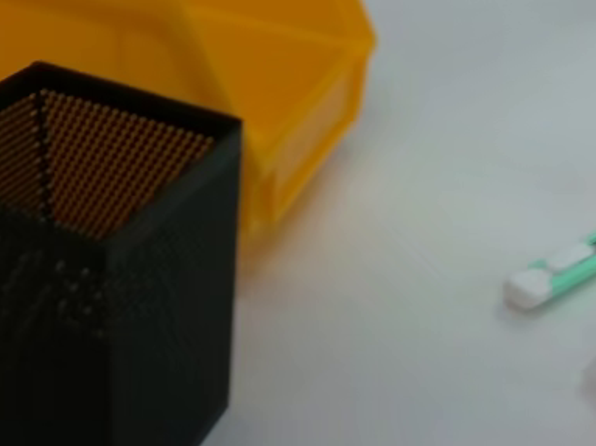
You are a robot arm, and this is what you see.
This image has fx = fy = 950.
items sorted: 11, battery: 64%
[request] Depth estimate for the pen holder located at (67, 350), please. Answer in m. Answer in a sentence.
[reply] I'd estimate 0.229 m.
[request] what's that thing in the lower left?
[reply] it's a black, open-topped mesh container that looks like a pen holder.
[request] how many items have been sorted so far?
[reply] 11 items have been sorted.
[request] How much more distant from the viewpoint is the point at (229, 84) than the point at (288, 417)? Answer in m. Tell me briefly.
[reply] About 0.145 m further away.
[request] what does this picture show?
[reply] a black mesh holder stands in front of a yellow-orange plastic bin on a pale surface, with part of a green and white tool off to the right.
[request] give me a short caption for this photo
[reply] a black mesh container and an orange bin on a white tabletop.
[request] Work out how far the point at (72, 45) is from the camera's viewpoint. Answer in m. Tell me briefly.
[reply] Depth: 0.339 m.
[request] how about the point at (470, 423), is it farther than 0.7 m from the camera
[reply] No.
